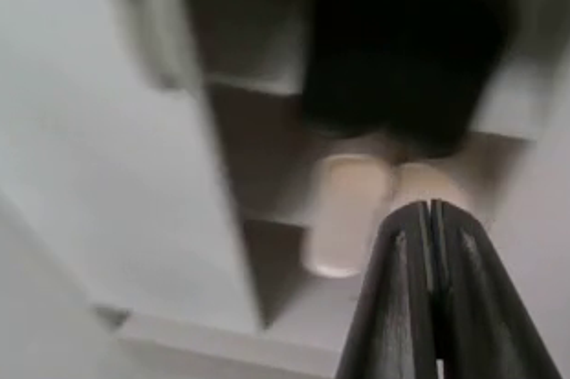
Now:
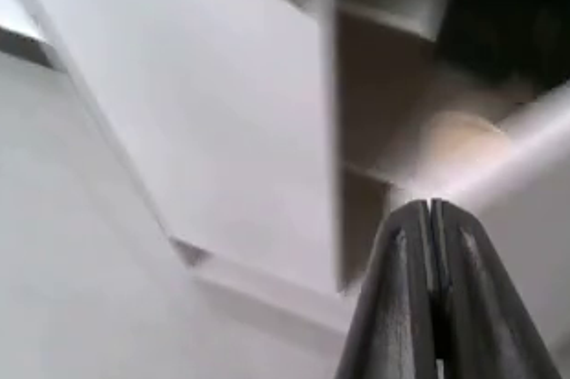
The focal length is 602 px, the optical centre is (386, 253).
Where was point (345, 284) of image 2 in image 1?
[266, 324]
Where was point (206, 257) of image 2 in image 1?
[127, 317]
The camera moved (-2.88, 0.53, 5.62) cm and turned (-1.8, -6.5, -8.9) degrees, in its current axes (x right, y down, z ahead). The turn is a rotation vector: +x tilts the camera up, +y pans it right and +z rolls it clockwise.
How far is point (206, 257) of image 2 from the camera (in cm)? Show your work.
Same point in image 1: (127, 317)
Lens distortion: small
With the camera's turn undone = (127, 317) rotated by (1.8, 6.5, 8.9) degrees = (200, 262)
Disparity in x = 200 - 206 = -6 px, too small to triangulate
Depth ≈ 100.2 cm
